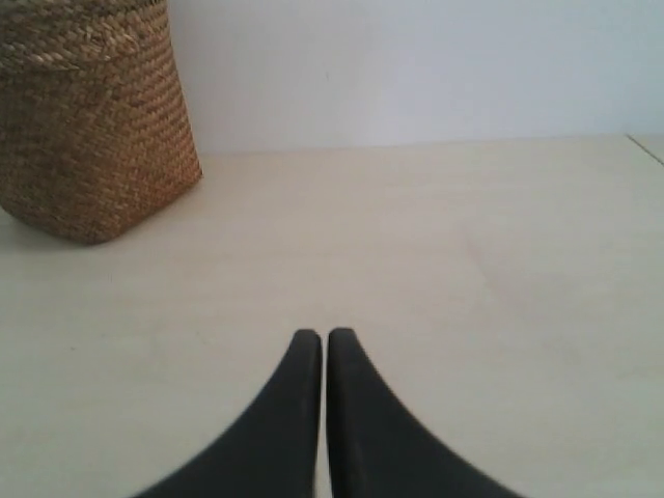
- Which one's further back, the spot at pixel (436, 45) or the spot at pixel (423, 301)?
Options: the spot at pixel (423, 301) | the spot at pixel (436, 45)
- the spot at pixel (436, 45)
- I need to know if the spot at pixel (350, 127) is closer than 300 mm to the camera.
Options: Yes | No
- No
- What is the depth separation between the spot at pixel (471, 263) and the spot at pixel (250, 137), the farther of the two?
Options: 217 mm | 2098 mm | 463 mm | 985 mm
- 217 mm
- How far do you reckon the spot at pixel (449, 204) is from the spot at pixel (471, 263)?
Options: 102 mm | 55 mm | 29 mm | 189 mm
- 102 mm
